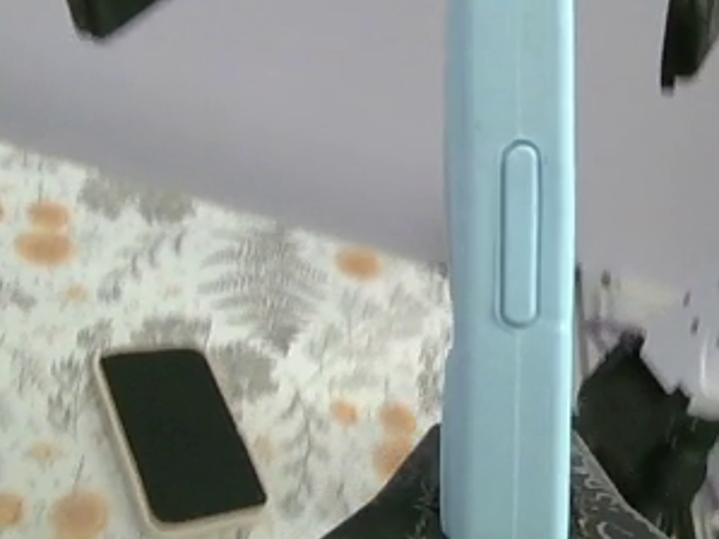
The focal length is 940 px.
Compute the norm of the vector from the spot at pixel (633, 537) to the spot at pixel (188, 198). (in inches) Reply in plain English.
Straight-line distance, the spot at pixel (633, 537) to the spot at pixel (188, 198): 29.4 inches.
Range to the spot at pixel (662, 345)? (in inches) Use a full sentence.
The distance between the camera and the spot at pixel (662, 345) comes out to 20.8 inches.
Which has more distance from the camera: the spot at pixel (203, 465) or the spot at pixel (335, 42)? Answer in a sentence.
Comparing the spot at pixel (203, 465) and the spot at pixel (335, 42), the more distant object is the spot at pixel (335, 42).
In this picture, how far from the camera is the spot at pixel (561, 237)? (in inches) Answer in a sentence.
Judging by eye, the spot at pixel (561, 237) is 3.6 inches from the camera.
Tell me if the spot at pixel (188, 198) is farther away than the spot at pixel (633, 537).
yes
